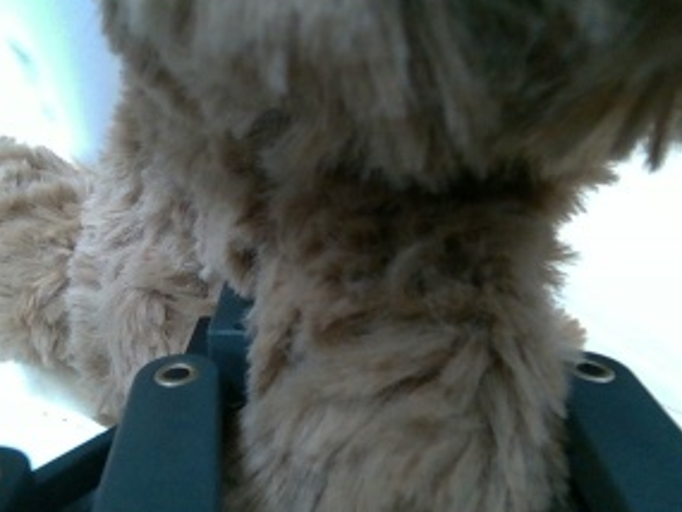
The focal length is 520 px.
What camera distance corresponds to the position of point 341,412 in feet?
0.209

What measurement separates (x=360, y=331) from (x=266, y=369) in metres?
0.014

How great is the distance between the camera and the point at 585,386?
0.072 meters

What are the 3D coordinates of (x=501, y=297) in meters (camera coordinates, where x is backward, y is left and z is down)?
(-0.068, -0.020, 0.005)

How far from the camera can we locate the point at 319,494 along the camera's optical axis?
0.062 m

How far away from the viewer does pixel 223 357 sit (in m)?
0.075

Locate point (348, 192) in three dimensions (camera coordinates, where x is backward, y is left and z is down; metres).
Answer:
(-0.070, -0.001, -0.009)

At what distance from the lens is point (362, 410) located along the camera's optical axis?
0.063m

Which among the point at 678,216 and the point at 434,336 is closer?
the point at 434,336

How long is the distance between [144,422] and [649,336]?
242 millimetres

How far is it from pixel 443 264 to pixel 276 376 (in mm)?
27

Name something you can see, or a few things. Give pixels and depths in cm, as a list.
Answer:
- bear (405, 324): 6.6 cm

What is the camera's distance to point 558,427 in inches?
2.60

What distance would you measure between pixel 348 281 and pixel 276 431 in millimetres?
21

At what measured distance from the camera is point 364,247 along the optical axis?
0.227 ft

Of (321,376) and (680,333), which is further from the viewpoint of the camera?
(680,333)

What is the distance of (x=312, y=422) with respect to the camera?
6.4cm

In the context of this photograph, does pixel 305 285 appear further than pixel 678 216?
No
